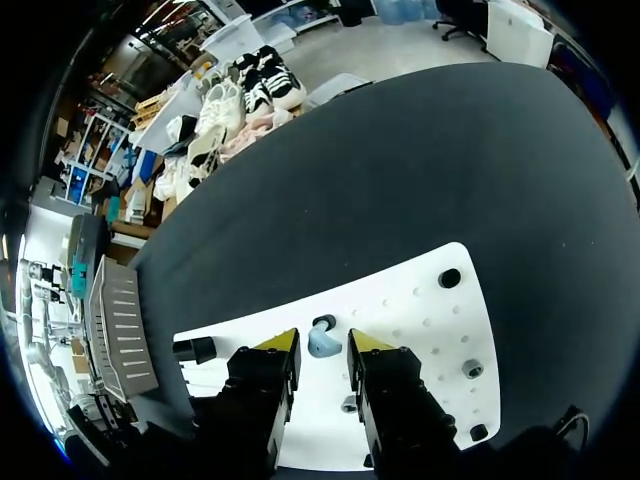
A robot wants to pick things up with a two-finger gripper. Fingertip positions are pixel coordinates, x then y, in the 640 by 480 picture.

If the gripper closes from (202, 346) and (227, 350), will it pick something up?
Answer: Yes

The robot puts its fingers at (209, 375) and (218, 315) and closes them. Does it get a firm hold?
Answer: Yes

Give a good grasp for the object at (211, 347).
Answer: [[209, 315], [220, 379]]

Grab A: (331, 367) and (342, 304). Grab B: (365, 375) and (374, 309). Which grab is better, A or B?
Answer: A

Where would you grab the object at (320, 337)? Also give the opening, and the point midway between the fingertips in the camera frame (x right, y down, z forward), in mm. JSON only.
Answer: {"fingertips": [[326, 363], [340, 308]], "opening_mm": 38, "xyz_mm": [5, 53, 121]}

